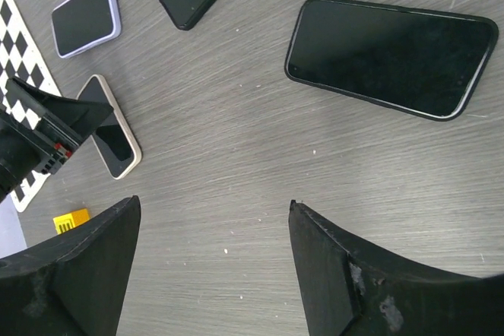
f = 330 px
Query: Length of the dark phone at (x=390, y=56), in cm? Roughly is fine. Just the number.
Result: 15
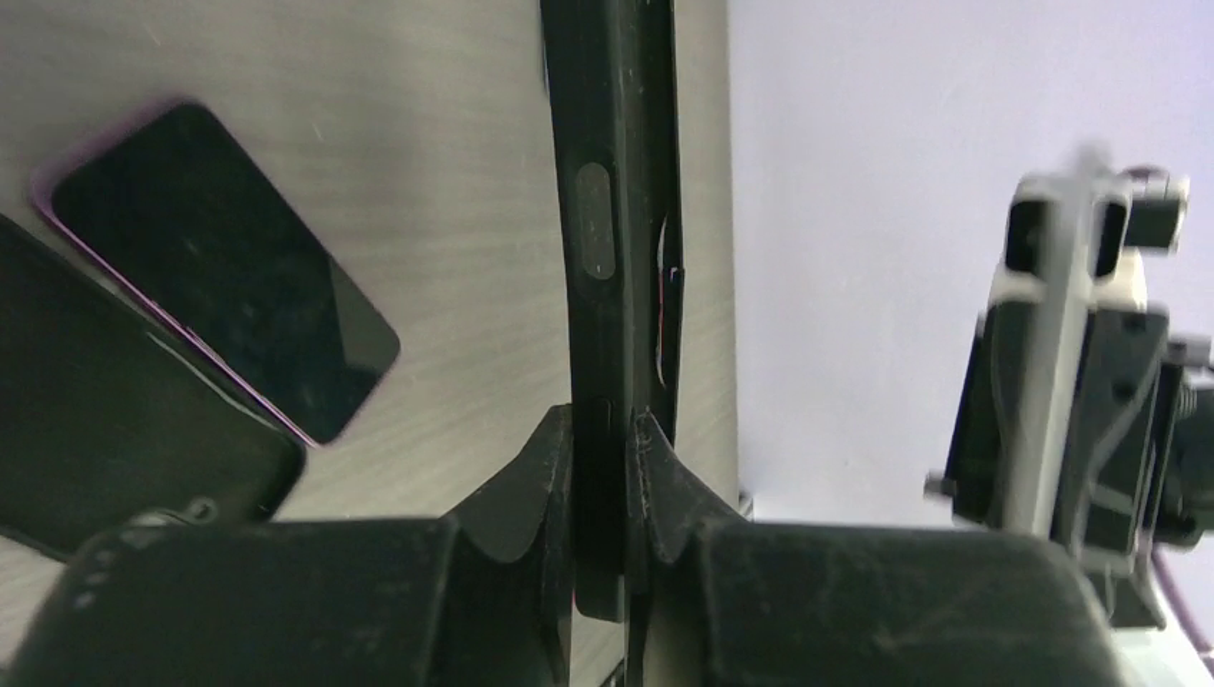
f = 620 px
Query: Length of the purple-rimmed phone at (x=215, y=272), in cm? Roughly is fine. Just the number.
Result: 14
